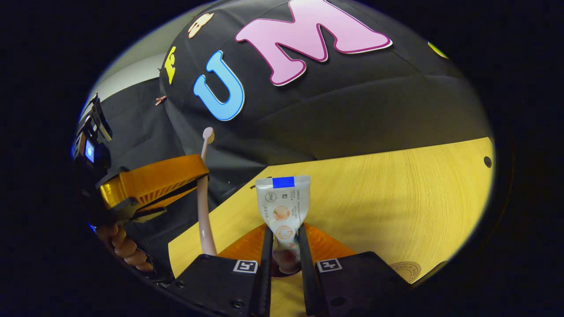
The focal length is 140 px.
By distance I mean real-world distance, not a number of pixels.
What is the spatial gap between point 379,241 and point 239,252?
200 millimetres

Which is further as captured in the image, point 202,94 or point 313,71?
point 202,94

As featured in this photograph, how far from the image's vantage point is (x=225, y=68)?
37.1 cm

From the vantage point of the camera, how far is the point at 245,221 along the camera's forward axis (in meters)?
0.388

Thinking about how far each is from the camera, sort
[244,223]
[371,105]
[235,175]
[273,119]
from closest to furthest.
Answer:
[371,105] < [244,223] < [273,119] < [235,175]

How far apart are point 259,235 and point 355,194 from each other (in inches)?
9.83

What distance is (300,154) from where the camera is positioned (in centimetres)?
53.6

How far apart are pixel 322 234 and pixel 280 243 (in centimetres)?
4.0

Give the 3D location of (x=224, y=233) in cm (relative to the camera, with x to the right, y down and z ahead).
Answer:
(-17.9, 24.9, 36.1)

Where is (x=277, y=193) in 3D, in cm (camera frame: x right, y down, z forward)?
(-0.4, 2.8, 11.0)

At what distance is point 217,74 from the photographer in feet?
1.323

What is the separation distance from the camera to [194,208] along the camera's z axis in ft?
2.637

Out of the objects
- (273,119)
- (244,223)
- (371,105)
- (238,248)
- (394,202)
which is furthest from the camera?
(273,119)

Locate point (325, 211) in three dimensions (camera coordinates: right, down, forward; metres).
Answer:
(0.094, 0.120, 0.282)

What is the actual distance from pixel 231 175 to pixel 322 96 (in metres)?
0.735

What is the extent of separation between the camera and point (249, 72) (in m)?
0.353

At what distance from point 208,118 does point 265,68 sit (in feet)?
1.497

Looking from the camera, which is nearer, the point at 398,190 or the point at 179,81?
the point at 398,190

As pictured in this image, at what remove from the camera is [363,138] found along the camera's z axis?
354 millimetres

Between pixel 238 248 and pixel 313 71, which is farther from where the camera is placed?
pixel 313 71

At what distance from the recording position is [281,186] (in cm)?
11.0

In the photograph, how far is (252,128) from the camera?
536mm

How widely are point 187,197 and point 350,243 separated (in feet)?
3.251
